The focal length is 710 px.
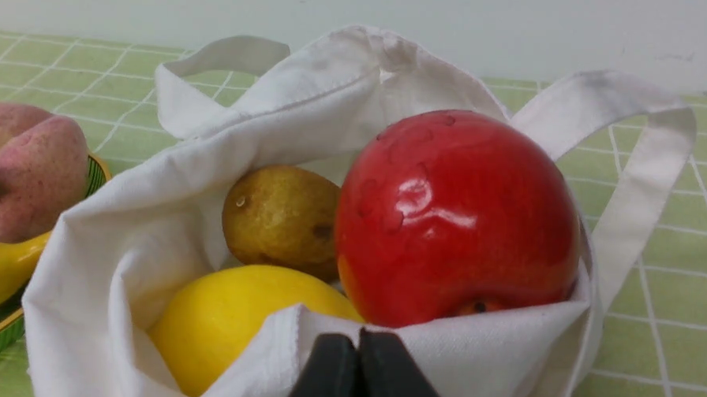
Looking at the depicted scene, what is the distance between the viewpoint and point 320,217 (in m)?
0.299

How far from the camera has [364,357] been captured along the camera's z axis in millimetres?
104

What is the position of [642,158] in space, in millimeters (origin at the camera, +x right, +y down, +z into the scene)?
(144, -20, 361)

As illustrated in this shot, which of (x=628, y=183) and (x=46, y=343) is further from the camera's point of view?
(x=628, y=183)

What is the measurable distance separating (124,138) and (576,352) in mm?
355

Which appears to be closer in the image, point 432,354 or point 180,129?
point 432,354

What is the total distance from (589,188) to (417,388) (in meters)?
0.396

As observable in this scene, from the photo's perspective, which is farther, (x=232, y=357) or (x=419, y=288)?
(x=232, y=357)

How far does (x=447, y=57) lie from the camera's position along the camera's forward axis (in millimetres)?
594

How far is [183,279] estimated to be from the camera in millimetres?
292

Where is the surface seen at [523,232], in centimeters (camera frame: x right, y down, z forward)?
(5.2, 1.0, 22.0)

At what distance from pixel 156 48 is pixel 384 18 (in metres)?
0.202

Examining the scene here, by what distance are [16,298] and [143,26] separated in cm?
35.5

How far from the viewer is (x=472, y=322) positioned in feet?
0.720

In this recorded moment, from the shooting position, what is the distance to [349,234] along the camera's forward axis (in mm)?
239

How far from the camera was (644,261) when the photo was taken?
1.327ft

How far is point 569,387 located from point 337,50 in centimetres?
18.0

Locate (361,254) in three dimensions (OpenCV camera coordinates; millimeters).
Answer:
(3, 18, 234)

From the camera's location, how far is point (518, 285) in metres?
0.224

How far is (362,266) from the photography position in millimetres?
234

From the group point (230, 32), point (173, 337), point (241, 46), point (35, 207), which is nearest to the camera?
point (173, 337)

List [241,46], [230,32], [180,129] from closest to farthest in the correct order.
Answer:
[180,129] < [241,46] < [230,32]
